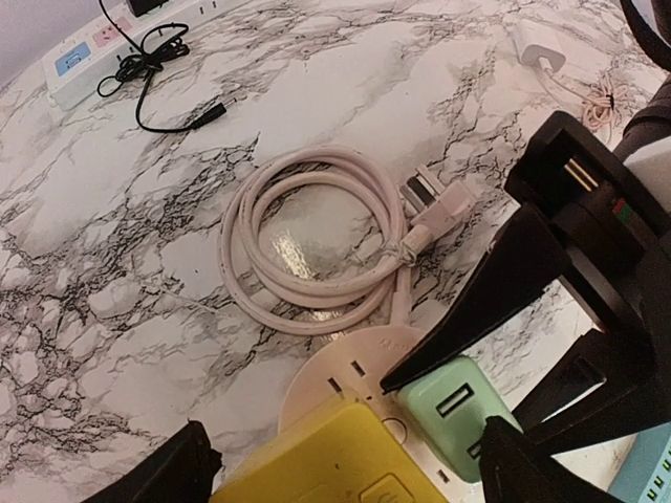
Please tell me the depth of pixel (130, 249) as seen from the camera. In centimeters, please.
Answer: Roughly 19.4 centimeters.
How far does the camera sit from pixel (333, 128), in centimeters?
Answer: Roughly 22.5 centimeters.
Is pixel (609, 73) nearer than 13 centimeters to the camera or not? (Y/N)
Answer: N
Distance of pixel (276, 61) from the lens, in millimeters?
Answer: Pixel (276, 61) sits about 245 millimeters away.
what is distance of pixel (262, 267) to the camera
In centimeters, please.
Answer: The depth is 19.1 centimeters.
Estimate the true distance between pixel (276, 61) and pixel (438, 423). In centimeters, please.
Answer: That's roughly 26.5 centimeters.
